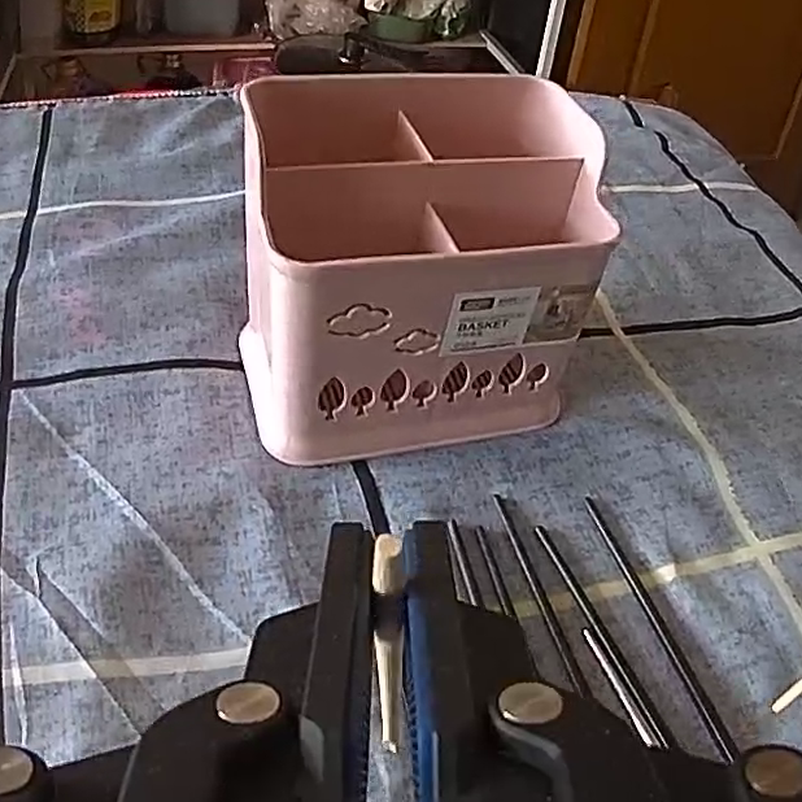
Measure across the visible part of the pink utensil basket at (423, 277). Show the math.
True size: about 17.3 cm
Opposite edges: (430, 75), (430, 448)
Size in the image = 448 - 75 = 373 px
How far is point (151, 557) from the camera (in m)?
0.303
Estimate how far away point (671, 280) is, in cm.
48.9
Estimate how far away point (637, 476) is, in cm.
36.7
